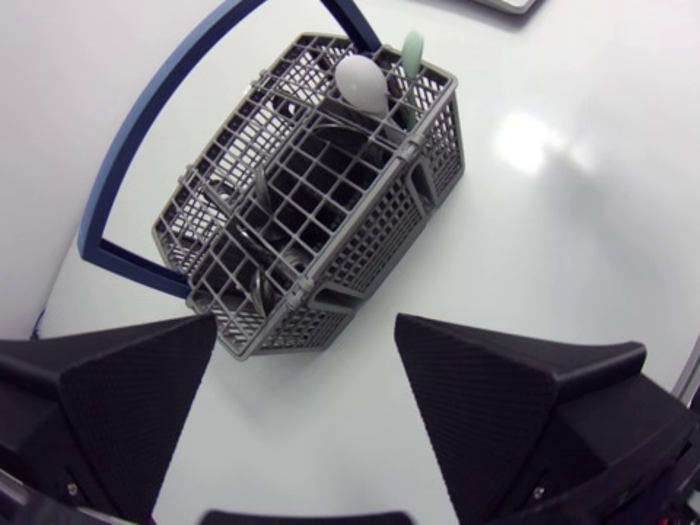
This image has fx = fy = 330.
From where the picture was taken, pixel column 340, row 407 is about 10.9 in away.
The distance between the lens and the white spoon seen at column 362, row 80 is 6.4 in.
Straight-line distance, pixel column 535, row 91 to the cutlery basket seen at column 320, row 190: 10.1 in.
